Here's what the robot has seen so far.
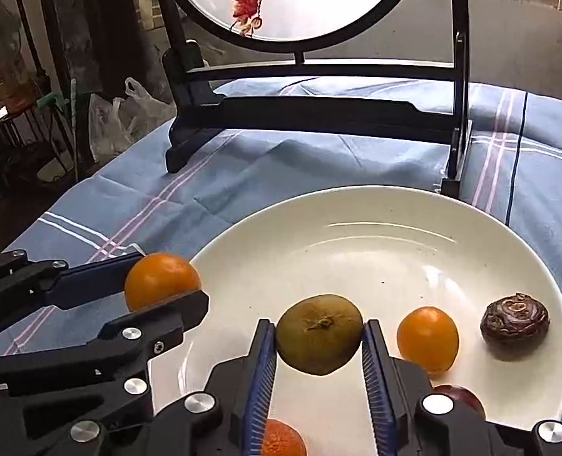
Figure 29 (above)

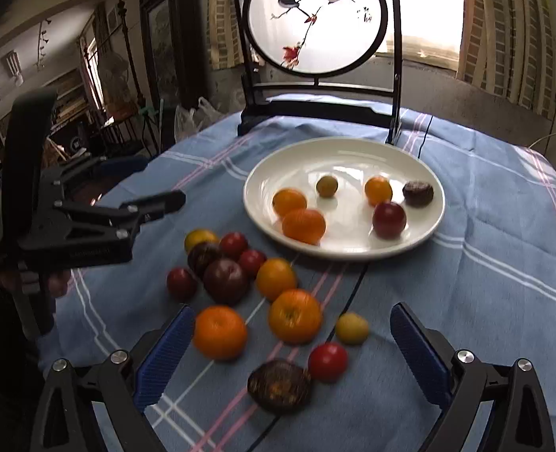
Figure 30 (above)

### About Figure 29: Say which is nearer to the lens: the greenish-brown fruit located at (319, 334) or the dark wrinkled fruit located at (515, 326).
greenish-brown fruit

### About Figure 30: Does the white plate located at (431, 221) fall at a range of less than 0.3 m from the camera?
Yep.

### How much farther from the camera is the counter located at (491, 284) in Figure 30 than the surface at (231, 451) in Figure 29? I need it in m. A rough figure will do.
0.11

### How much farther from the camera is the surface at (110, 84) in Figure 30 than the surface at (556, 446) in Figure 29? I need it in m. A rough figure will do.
1.76

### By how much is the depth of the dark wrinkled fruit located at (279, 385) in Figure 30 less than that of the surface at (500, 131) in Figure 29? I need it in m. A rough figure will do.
0.26

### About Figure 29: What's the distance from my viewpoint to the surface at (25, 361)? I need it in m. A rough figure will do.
0.10

